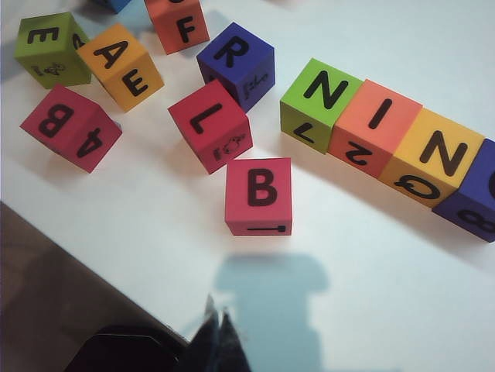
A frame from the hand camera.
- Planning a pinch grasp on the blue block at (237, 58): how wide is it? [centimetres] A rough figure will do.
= 7
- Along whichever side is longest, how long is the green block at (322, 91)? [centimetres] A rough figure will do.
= 7
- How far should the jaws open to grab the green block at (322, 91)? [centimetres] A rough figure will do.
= 5
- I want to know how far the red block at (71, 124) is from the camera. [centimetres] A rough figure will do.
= 30
